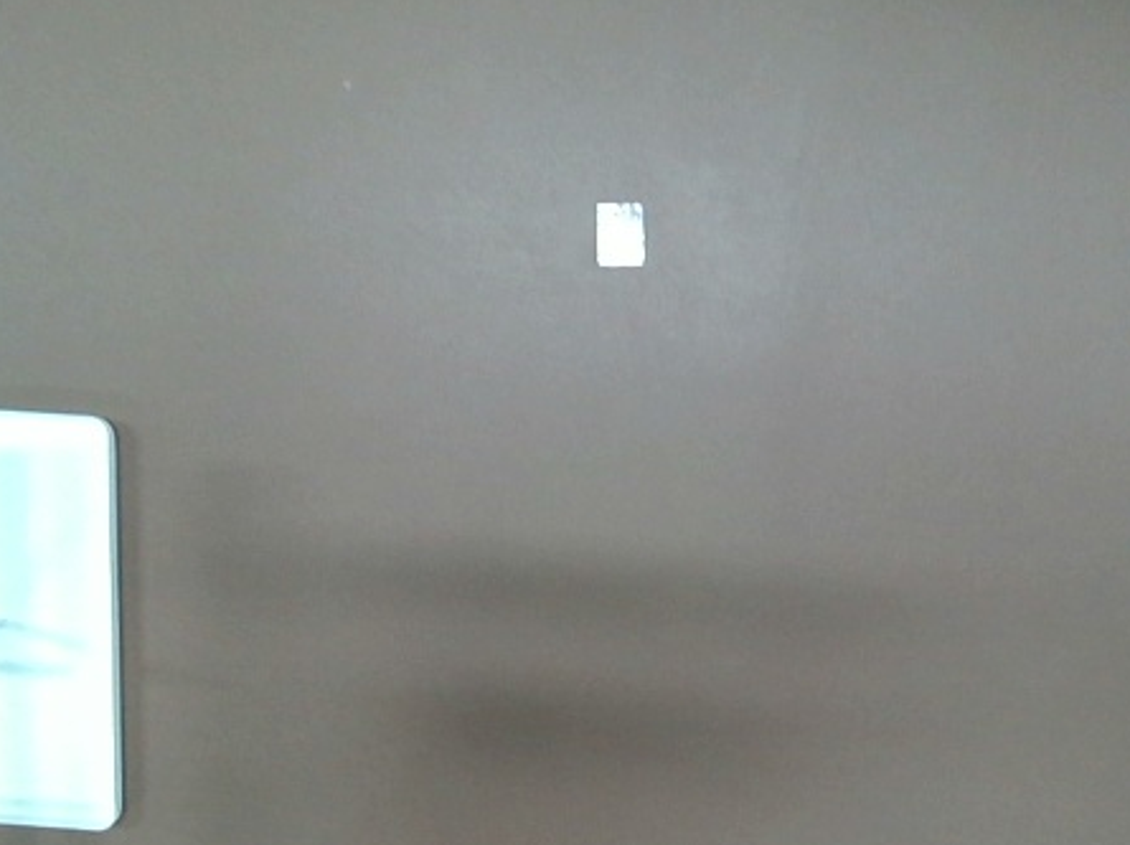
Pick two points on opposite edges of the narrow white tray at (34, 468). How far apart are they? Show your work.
Real span ≈ 24.2 cm
Edge pixels: (17, 412), (26, 826)
Span in pixels = √((26 - 17)² + (826 - 412)²) = 414 px
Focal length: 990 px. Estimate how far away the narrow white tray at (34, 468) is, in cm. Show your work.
Depth = focal length · real span / span in pixels = 990 · 24.2 / 414 = 57.9 cm
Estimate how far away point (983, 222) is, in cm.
52.0
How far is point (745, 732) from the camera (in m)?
0.566
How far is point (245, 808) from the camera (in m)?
0.579
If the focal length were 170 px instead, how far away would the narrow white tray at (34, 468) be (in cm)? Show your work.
Depth = focal length · real span / span in pixels = 170 · 24.2 / 414 = 9.9 cm
